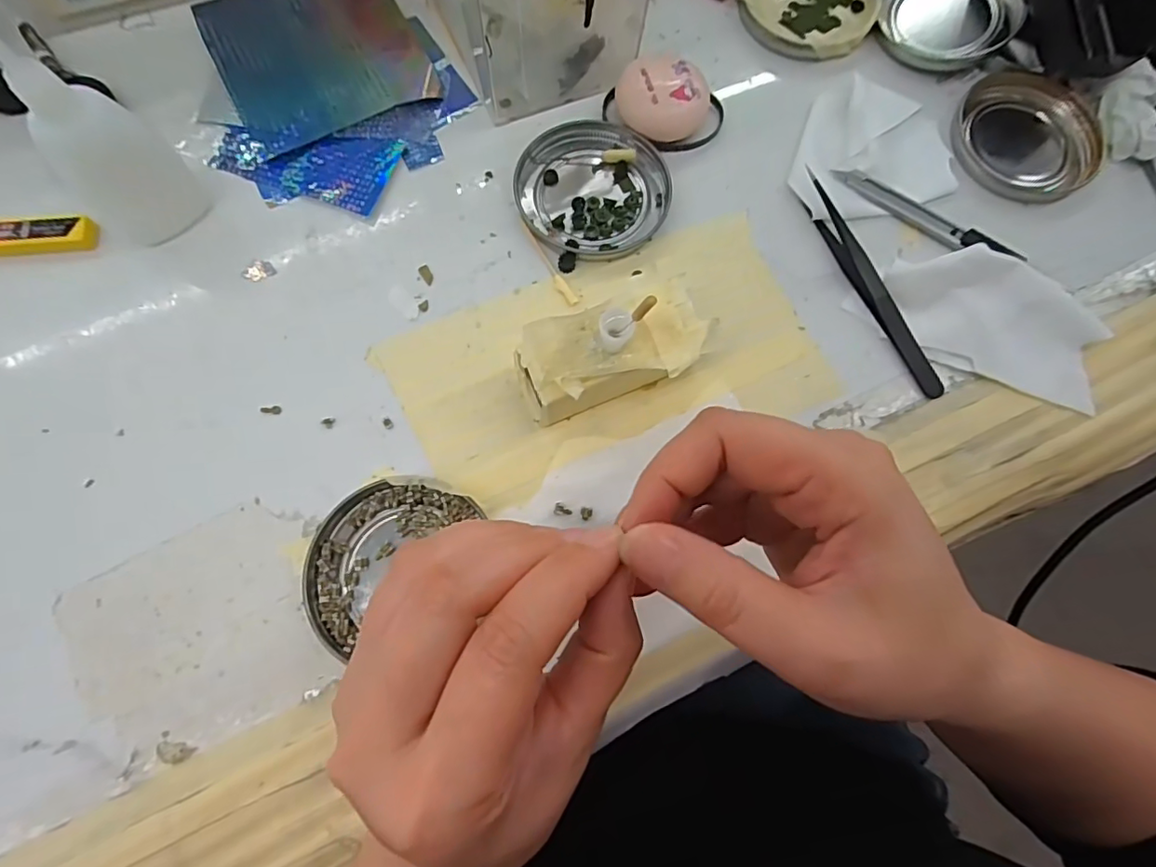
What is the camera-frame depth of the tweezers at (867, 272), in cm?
27.6
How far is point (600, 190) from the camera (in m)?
0.28
